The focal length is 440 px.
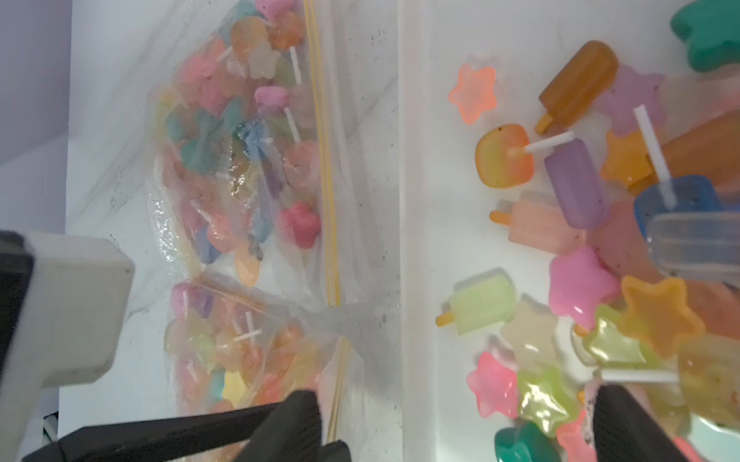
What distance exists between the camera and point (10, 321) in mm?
113

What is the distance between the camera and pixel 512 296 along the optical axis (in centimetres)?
16.0

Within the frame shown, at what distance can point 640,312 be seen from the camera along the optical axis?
0.111m

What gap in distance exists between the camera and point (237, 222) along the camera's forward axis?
29.2 cm

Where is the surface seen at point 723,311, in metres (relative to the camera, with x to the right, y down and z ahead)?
(0.085, 0.019, 0.096)

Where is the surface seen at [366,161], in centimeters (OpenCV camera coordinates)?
(-0.1, -3.3, 21.7)

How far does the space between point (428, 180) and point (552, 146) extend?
60 mm

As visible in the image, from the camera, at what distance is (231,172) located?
11.16 inches

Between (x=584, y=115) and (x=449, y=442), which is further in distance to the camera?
(x=449, y=442)

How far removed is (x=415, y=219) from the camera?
0.193 m

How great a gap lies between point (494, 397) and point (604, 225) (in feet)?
0.241

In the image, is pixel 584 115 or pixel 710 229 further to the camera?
pixel 584 115

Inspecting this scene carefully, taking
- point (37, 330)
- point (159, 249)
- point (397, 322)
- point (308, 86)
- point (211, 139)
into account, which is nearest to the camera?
point (37, 330)

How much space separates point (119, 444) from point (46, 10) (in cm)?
59.3

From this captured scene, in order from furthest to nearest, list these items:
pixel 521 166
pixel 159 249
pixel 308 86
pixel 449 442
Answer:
pixel 159 249 > pixel 308 86 > pixel 449 442 > pixel 521 166

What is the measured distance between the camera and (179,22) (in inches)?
14.12

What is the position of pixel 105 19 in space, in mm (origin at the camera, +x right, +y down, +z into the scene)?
(-264, -205, 480)

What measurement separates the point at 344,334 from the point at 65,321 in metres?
0.135

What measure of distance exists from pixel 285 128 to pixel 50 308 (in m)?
0.145

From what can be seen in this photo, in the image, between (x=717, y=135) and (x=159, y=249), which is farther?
(x=159, y=249)

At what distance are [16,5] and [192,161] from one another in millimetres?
435

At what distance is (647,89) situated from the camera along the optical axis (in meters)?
0.114

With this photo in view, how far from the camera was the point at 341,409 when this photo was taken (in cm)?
24.3
